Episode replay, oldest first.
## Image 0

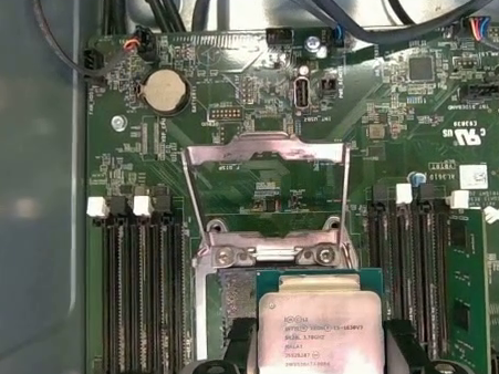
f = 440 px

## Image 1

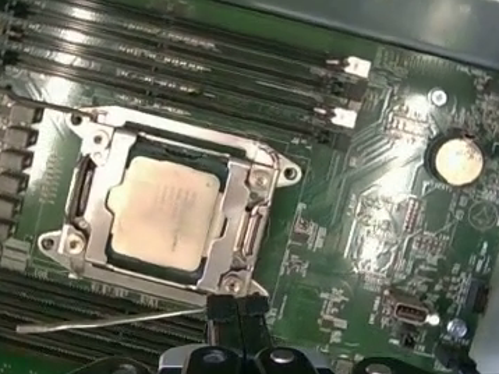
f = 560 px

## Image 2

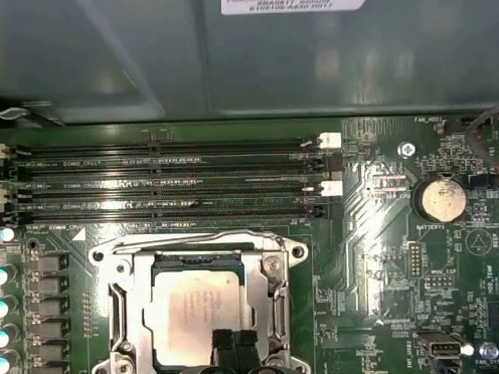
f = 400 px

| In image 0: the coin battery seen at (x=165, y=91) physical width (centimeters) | 2.3 |
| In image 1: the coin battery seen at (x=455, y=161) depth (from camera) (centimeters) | 22.8 |
